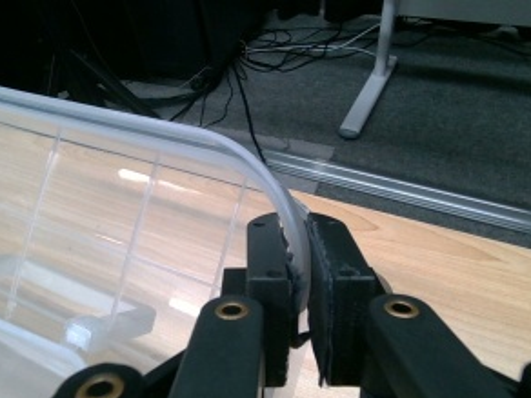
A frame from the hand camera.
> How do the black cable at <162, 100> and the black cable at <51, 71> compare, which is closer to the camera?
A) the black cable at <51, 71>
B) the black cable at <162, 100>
A) the black cable at <51, 71>
